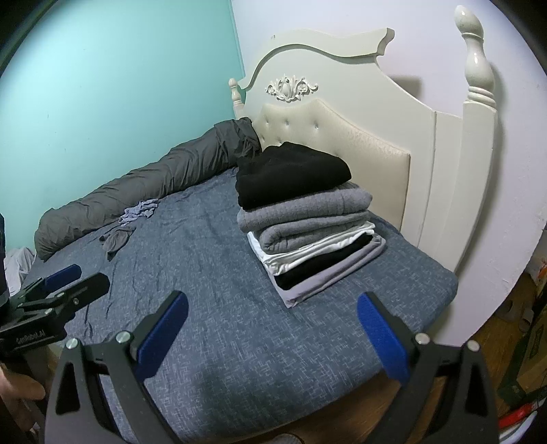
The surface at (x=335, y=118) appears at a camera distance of 550 mm.
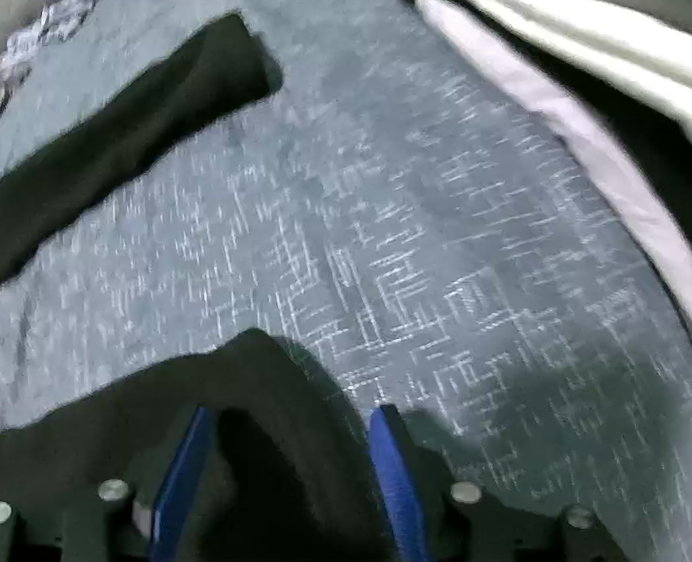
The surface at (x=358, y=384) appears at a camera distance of 152 mm.
